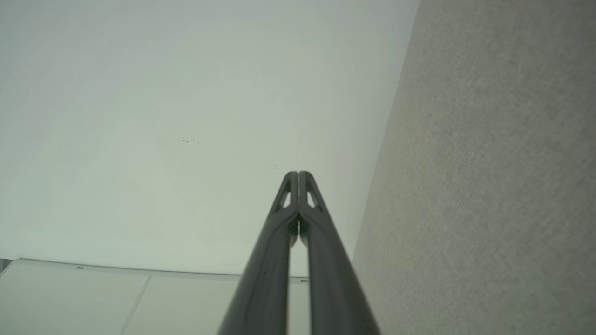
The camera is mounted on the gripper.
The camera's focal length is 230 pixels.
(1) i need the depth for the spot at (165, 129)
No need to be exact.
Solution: about 25 inches
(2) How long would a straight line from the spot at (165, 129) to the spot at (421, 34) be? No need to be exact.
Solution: about 25 inches
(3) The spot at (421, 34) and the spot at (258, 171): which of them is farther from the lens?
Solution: the spot at (258, 171)
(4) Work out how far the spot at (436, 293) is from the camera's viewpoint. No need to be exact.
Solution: about 9 inches
